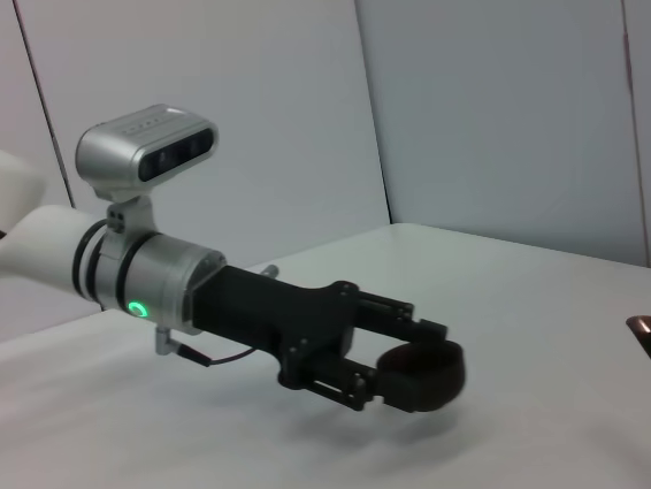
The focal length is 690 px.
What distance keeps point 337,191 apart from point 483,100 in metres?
0.244

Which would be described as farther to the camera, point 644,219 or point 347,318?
point 644,219

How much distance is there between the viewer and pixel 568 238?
724mm

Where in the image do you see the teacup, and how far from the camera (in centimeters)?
[424, 381], 38.1 centimeters

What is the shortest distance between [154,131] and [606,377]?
318 millimetres

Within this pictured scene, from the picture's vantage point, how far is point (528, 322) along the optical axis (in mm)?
554

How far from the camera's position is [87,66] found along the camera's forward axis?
0.767 meters

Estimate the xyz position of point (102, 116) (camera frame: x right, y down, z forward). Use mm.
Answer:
(-249, -143, 782)

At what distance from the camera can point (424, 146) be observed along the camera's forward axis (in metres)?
0.875

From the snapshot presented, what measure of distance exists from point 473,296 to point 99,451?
1.125 ft

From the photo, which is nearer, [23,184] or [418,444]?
[418,444]

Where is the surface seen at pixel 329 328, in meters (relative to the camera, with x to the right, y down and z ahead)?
(0.002, 0.048, 0.394)

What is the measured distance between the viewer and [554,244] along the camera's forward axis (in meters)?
0.743

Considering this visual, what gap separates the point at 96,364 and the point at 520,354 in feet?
1.249

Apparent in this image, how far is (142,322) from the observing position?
74.2 cm

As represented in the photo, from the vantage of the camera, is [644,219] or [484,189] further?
[484,189]

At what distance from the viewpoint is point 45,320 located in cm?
78.7

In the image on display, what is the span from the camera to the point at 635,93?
0.608 meters
